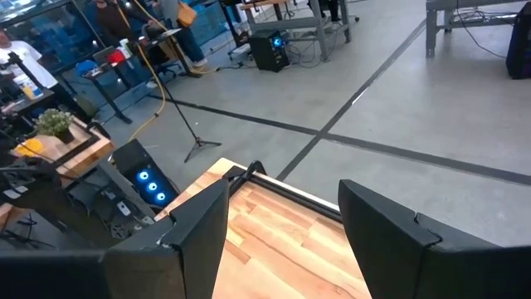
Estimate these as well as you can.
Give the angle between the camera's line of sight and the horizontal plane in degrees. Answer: 38
